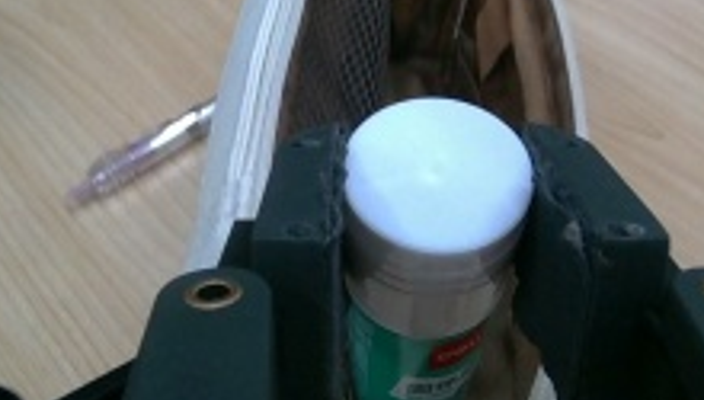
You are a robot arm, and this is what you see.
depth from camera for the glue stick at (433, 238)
Approximately 3.4 inches.
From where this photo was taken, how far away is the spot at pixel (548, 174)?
The camera is 3.5 inches from the spot at pixel (548, 174).
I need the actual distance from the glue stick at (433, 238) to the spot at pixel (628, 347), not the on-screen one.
Around 1.0 inches, point to point.
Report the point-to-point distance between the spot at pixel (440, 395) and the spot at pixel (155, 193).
7.4 inches
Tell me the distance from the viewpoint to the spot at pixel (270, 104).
Somewhere near 5.7 inches.
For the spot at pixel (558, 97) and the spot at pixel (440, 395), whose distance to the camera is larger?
I'd go with the spot at pixel (558, 97).
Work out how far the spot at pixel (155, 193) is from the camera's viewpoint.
The spot at pixel (155, 193) sits about 11.1 inches away.
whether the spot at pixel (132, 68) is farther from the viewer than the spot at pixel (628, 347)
yes
